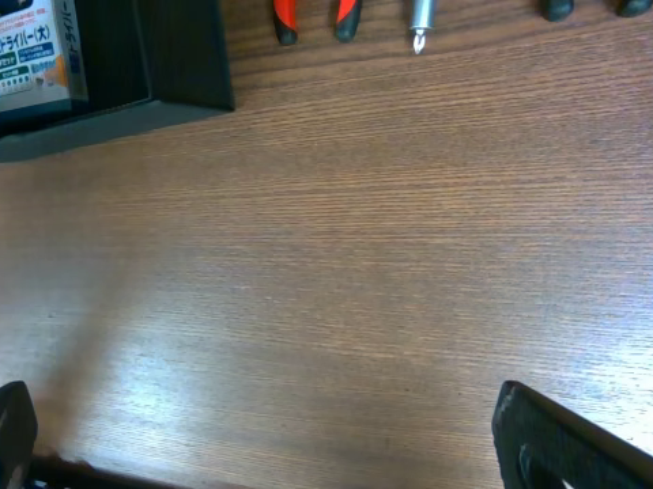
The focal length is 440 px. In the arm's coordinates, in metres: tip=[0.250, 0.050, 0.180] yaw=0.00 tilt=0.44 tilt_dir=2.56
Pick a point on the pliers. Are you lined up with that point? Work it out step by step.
Pliers: at (283, 31)
Spot straight below the gripper: (386, 246)
Gap right in the image ≈ -0.064 m
Gap up in the image ≈ 0.125 m
Image right, in the arm's axes = (cos(yaw), sin(yaw)) = (cos(0.00), sin(0.00)) = (1.000, 0.000)
Image up, in the arm's axes = (-sin(yaw), cos(yaw)) = (0.000, 1.000)
Move = gap right × image right + gap up × image up = -0.064 × (1.000, 0.000) + 0.125 × (0.000, 1.000) = (-0.064, 0.125) m
New position = tip + move = (0.250, 0.050) + (-0.064, 0.125) = (0.186, 0.175) m
Distance to move = √((-0.064)² + 0.125²) = 0.140 m
Lined up (within 0.02 m)? 0.140 ≥ 0.02, so no
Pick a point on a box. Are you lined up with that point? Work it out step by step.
Box: at (26, 27)
Spot straight below the gripper: (386, 246)
Gap right in the image ≈ -0.250 m
Gap up in the image ≈ 0.141 m
Image right, in the arm's axes = (cos(yaw), sin(yaw)) = (cos(0.00), sin(0.00)) = (1.000, 0.000)
Image up, in the arm's axes = (-sin(yaw), cos(yaw)) = (0.000, 1.000)
Move = gap right × image right + gap up × image up = -0.250 × (1.000, 0.000) + 0.141 × (0.000, 1.000) = (-0.250, 0.141) m
New position = tip + move = (0.250, 0.050) + (-0.250, 0.141) = (0.000, 0.191) m
Distance to move = √((-0.250)² + 0.141²) = 0.287 m
Lined up (within 0.02 m)? 0.287 ≥ 0.02, so no
